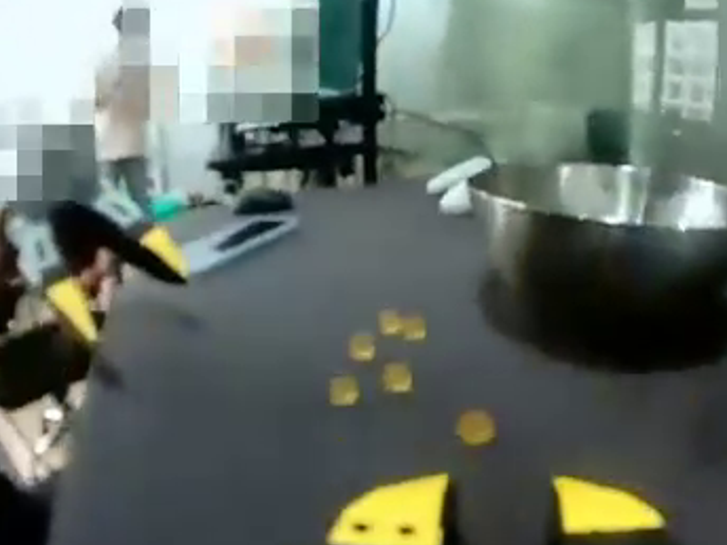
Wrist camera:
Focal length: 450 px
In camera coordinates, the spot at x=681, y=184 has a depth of 0.28 meters.
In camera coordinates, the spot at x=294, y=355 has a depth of 0.27 meters.
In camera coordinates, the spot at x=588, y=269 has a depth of 0.19 meters.
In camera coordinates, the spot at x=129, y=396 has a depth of 0.24 meters.
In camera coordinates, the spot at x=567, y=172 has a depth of 0.33 meters.
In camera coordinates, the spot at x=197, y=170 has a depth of 3.61 meters.
